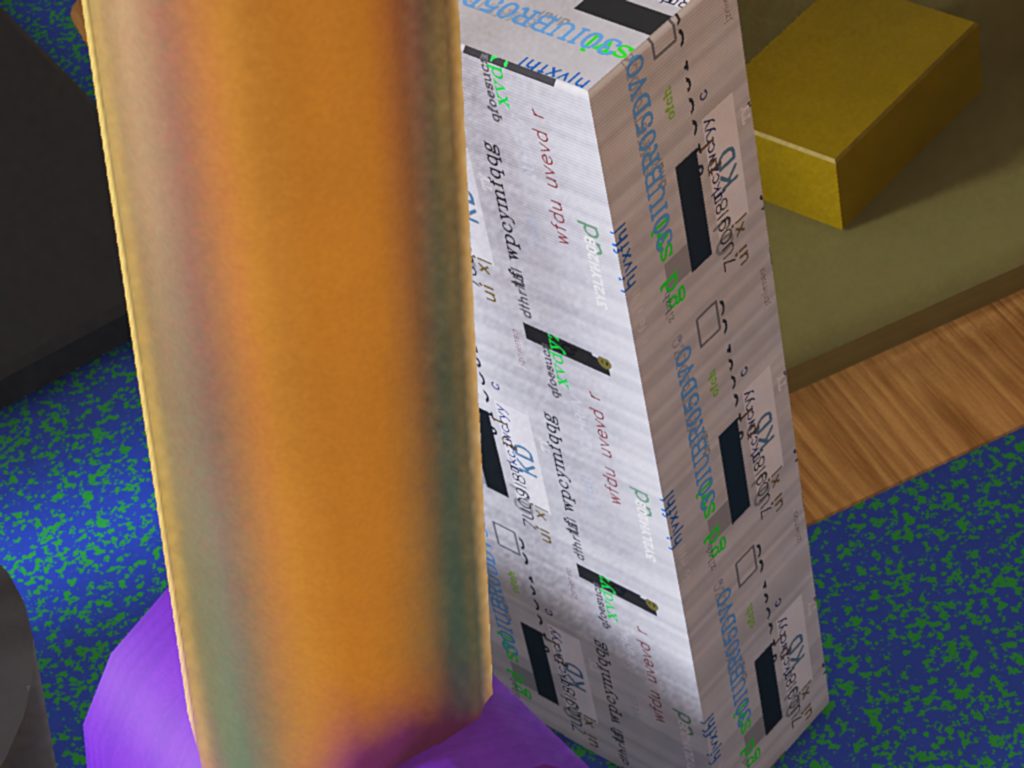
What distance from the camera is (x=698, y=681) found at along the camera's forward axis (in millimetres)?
489

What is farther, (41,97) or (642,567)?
(41,97)

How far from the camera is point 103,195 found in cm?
68.2

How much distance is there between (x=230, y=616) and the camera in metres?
0.317

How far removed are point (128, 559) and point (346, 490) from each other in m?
0.308

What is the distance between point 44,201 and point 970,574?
0.268 meters

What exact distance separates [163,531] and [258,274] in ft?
0.178

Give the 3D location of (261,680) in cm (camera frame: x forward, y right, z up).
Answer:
(32.2, -3.1, -3.6)

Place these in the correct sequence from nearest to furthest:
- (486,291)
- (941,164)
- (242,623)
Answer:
(242,623) < (486,291) < (941,164)

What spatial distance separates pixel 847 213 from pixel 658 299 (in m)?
0.206

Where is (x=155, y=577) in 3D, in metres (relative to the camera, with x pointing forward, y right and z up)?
(0.596, -0.081, -0.044)

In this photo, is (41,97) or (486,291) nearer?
(486,291)

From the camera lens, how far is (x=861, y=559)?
0.564 m

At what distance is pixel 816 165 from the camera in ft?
2.034

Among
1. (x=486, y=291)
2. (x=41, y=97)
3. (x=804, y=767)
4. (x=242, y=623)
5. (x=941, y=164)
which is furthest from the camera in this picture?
(x=41, y=97)

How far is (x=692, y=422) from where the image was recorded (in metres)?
0.453

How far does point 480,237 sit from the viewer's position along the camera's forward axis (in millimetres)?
441

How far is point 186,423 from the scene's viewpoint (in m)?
0.301

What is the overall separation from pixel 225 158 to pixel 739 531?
0.733 feet

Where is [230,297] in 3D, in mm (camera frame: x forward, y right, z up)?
(286, -31, 9)

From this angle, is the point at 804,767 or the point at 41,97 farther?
the point at 41,97

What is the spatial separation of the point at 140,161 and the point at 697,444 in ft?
0.634

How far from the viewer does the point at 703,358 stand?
1.472ft
